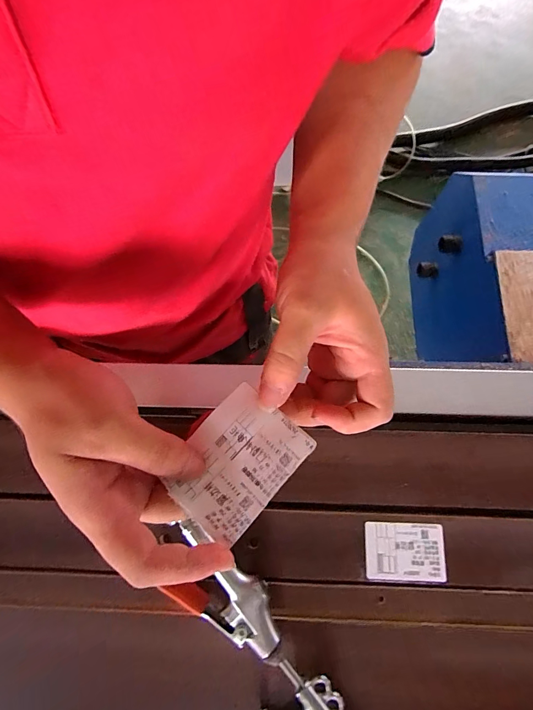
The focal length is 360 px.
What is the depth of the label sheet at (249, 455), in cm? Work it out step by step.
Endpoints: (280, 411), (188, 519)
Actual size ≈ 8.2 cm
Size in pixels = √((280 − 188)² + (519 − 411)²) = 142 px
Depth = focal length × actual size / size in pixels = 360 × 8.2 / 142 = 20.8 cm
